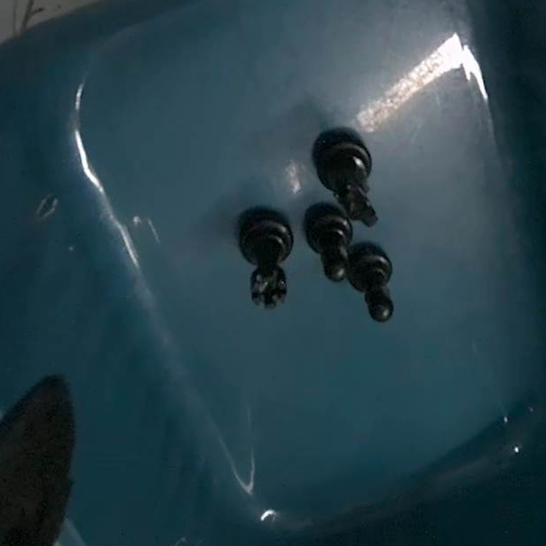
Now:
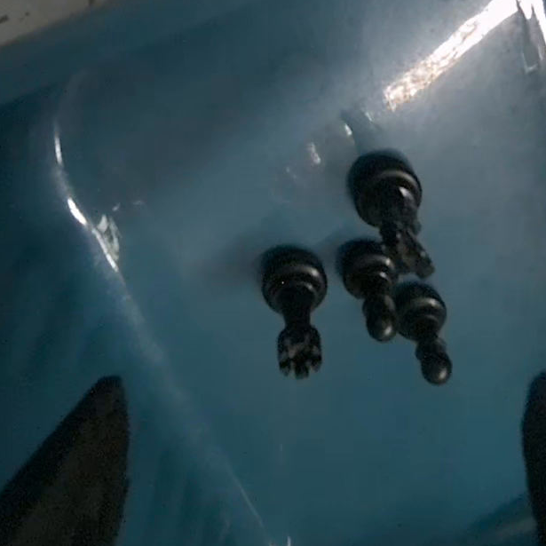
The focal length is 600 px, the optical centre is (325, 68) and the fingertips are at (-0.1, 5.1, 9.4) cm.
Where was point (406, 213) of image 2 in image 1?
[358, 176]
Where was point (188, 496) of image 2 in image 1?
[168, 434]
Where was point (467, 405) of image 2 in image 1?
[412, 354]
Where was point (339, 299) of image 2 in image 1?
[303, 253]
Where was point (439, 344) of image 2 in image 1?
[384, 291]
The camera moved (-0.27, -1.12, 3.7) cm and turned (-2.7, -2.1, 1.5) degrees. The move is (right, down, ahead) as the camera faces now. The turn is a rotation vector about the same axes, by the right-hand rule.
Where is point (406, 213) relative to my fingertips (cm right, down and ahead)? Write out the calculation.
Match in image 1: (358, 176)
Lens distortion: small
With the camera's turn undone = (358, 176) rotated by (2.7, 2.1, -1.5) degrees = (382, 146)
Disparity in y = 146 - 213 = -67 px
Pixels from centre = 146 - 68 = 78 px
Depth = (focal length * move down - pixels from centre * move ahead) / disparity = (600 * (-1.12) - 78 * 3.7) / (-67) = (-672 - 288.6) / (-67) = -960.6 / (-67) = 14.3 cm
Right of the camera ~ 1.9 cm
Down from the camera ~ 3.2 cm
Offset = (right, down, depth) - fingertips = (1.9, 3.2, 14.3) - (-0.1, 5.1, 9.4) = (2.0, -1.9, 4.9) cm
Between the fingers? no
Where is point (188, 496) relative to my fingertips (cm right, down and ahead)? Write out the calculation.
Match in image 1: (168, 434)
Lens distortion: small
With the camera's turn undone = (168, 434) rotated by (2.7, 2.1, -1.5) degrees = (204, 397)
Disparity in y = 397 - 496 = -99 px
Pixels from centre = 397 - 68 = 329 px
Depth = (focal length * move down - pixels from centre * move ahead) / disparity = (600 * (-1.12) - 329 * 3.7) / (-99) = (-672 - 1217.3) / (-99) = -1889.3 / (-99) = 19.1 cm
Right of the camera ~ -4.4 cm
Down from the camera ~ 12.8 cm
Offset = (right, down, depth) - fingertips = (-4.4, 12.8, 19.1) - (-0.1, 5.1, 9.4) = (-4.3, 7.7, 9.7) cm
Between the fingers? no
